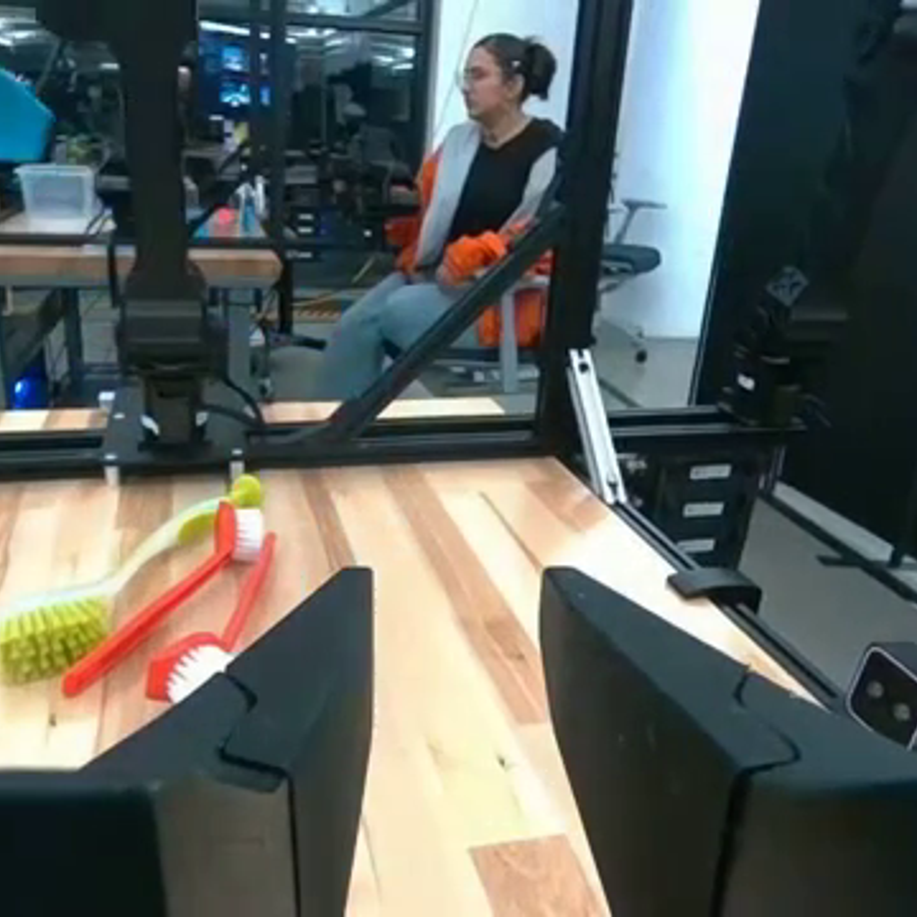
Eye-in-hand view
What move in the plane at right angles to the fingers makes the tool tip face the yellow-green brush at pixel (x=57, y=622) head-on? Roughly is fine. Write numbers in words.
Answer:
Left by twenty centimetres / down by nineteen centimetres.
How far ahead, along the approach direction, is the yellow-green brush at pixel (x=57, y=622) from the gripper fingers? Roughly is fine. Write numbers in words.
Answer:
Thirty-one centimetres.
